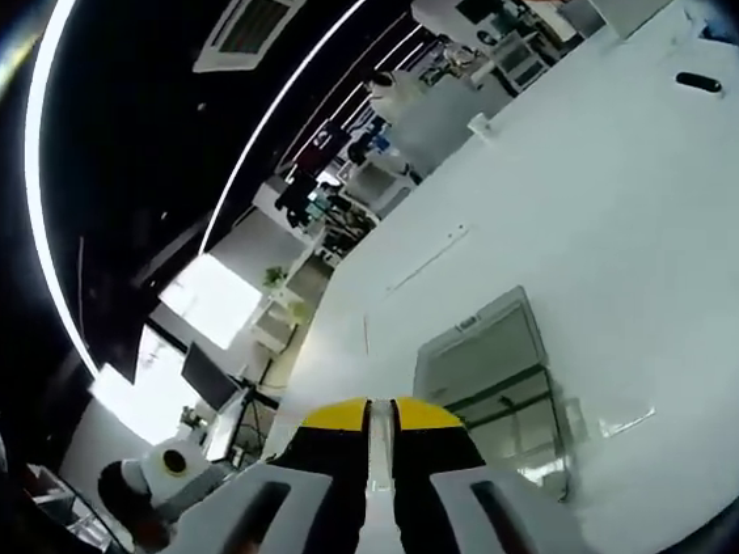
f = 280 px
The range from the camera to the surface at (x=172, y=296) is 4.0 m.
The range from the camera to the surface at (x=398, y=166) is 2.2 m.
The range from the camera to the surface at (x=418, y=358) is 0.4 m.
